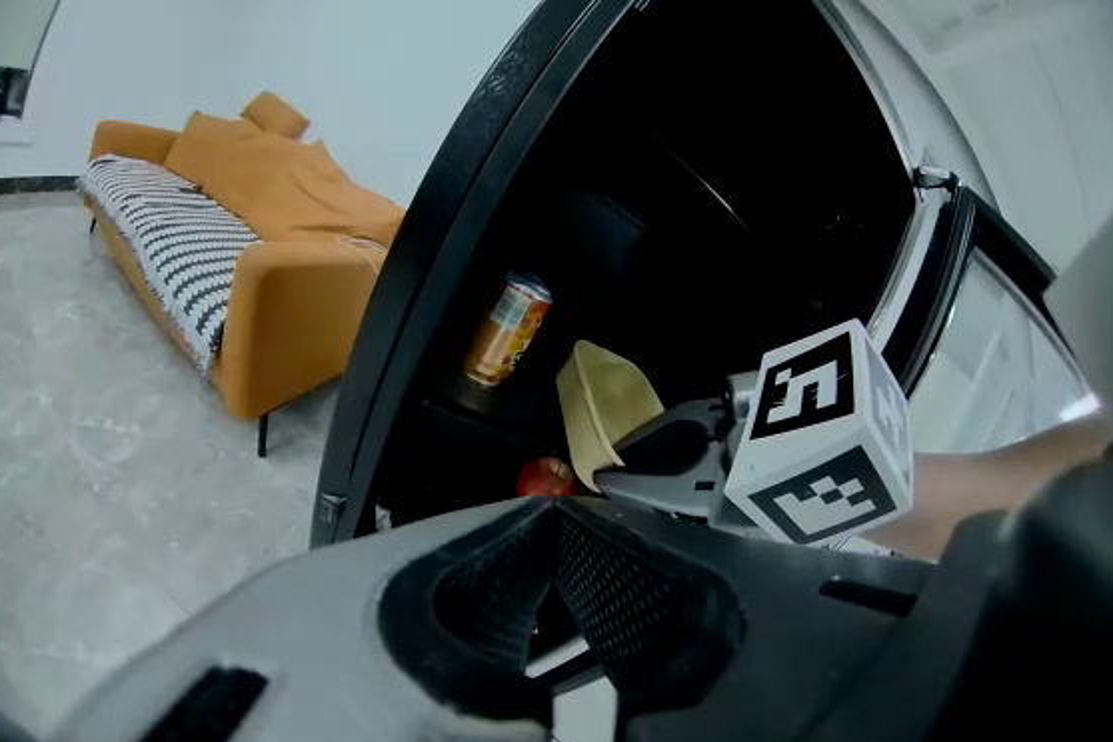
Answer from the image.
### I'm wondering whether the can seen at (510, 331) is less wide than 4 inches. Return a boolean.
True

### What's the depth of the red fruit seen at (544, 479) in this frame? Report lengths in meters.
It's about 0.353 meters away.

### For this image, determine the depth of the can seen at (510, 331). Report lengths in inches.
Roughly 11.3 inches.

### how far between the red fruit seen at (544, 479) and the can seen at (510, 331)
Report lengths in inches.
About 7.6 inches apart.

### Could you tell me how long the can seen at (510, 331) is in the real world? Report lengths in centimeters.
I'd guess 11.8 centimeters.

